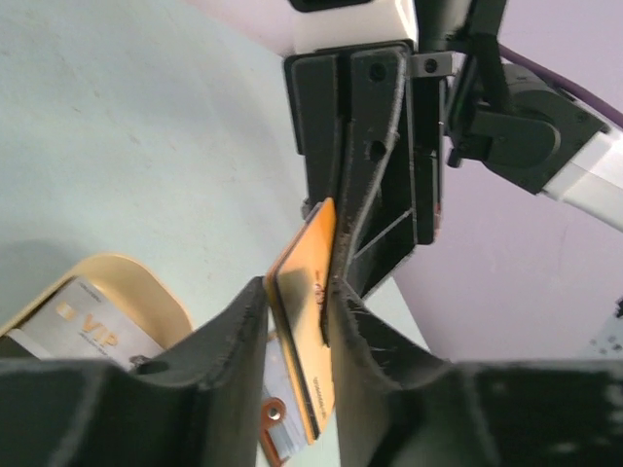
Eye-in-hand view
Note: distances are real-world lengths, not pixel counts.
Query: Measure the straight-line distance from the spot at pixel column 330, row 190 to the spot at pixel column 243, row 366.
Result: ~0.110 meters.
Query: Compare the spot at pixel column 259, row 248 with the spot at pixel column 243, row 366: which one is closer to the camera?
Result: The spot at pixel column 243, row 366.
Query: What's the 3D distance the spot at pixel column 259, row 248 to the spot at pixel column 607, row 267?
Result: ~0.605 meters.
Query: Roughly how far is the spot at pixel column 260, row 204 from the spot at pixel column 536, row 29 in the actual scene?
Result: ~0.576 meters.
